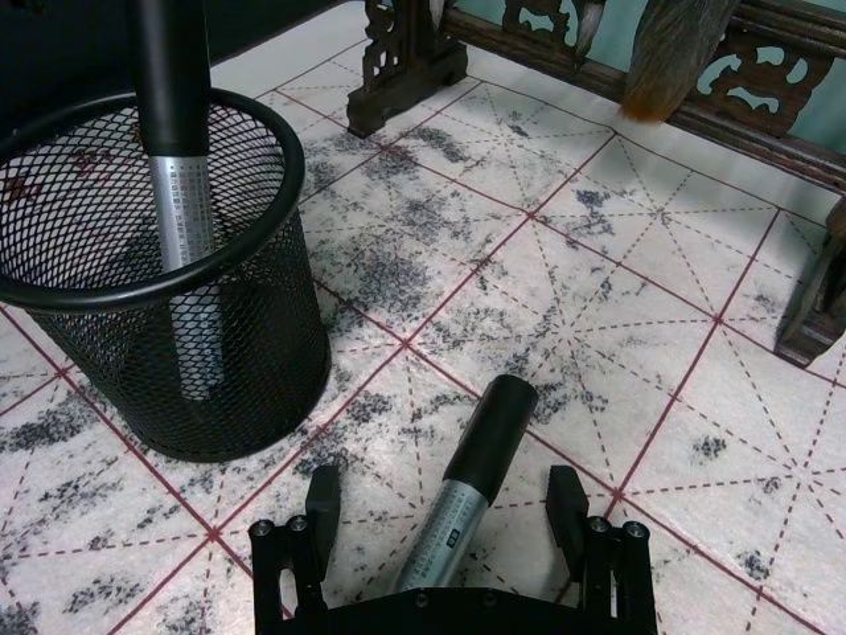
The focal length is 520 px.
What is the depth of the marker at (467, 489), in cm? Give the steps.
True span: about 1.8 cm
Endpoints: (443, 478), (493, 502)
Span in the image = sqrt((493 - 443)^2 + (502 - 478)^2) = 55 px
Depth = focal length * true span / span in the image = 520 * 1.8 / 55 = 17.0 cm
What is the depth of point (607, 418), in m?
0.202
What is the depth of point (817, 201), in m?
0.283
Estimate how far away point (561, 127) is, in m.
0.317
